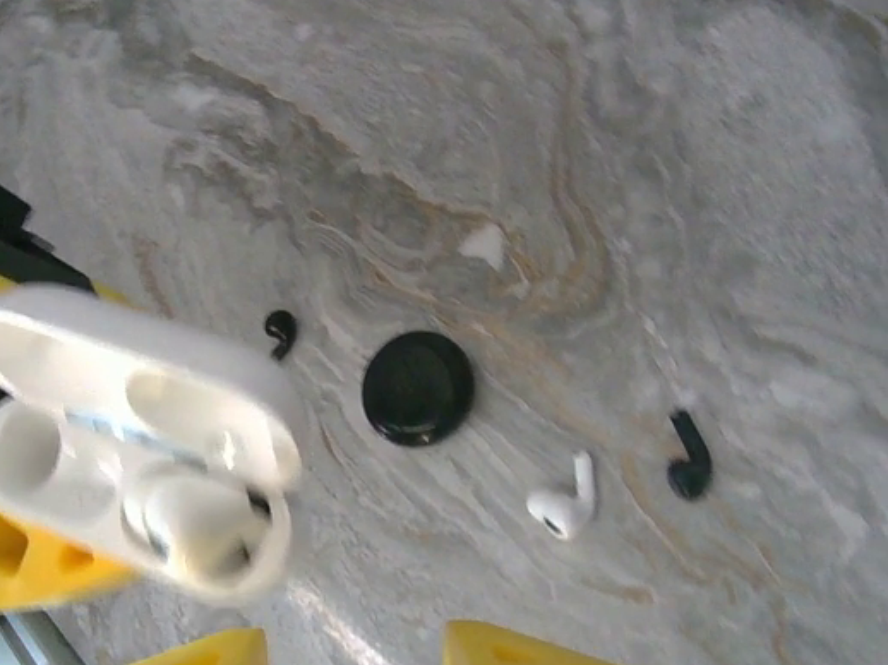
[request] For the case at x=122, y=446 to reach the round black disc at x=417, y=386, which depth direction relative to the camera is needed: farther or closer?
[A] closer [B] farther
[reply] B
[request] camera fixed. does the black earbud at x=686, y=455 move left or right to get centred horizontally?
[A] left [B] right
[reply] A
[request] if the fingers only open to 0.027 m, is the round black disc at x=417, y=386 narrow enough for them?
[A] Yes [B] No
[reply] B
